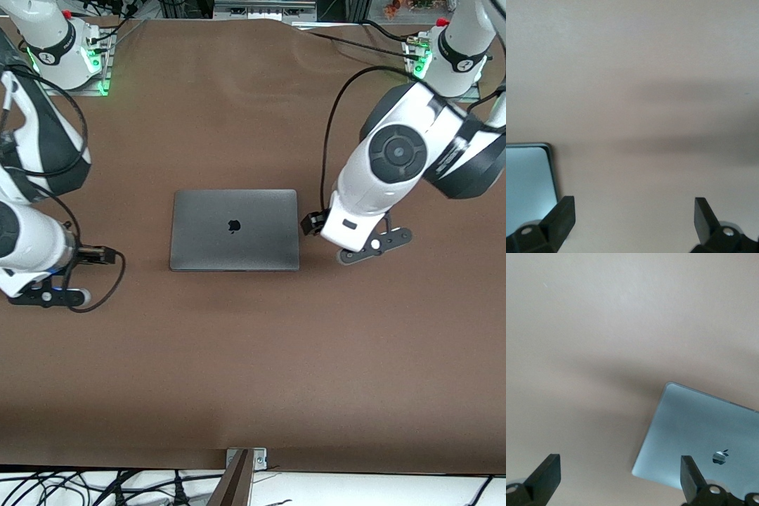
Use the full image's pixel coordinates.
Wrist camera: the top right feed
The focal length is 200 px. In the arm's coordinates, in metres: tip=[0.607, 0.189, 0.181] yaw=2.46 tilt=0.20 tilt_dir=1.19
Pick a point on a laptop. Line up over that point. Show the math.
Laptop: at (511, 184)
Where the gripper would land: (635, 129)
Offset right in the picture ≈ -0.214 m
Offset up in the picture ≈ -0.090 m
Picture right, in the arm's axes = (cos(yaw), sin(yaw)) = (cos(2.46), sin(2.46)) = (-0.777, 0.630)
Picture up, in the arm's axes = (-sin(yaw), cos(yaw)) = (-0.630, -0.777)
Move = offset right × picture right + offset up × picture up = -0.214 × (-0.777, 0.630) + (-0.090) × (-0.630, -0.777) = (0.223, -0.065) m
Target = tip + move = (0.607, 0.189) + (0.223, -0.065) = (0.830, 0.124) m
Distance to move = √(0.223² + (-0.065)²) = 0.232 m
Already lined up (within 0.02 m)? 0.232 ≥ 0.02, so no
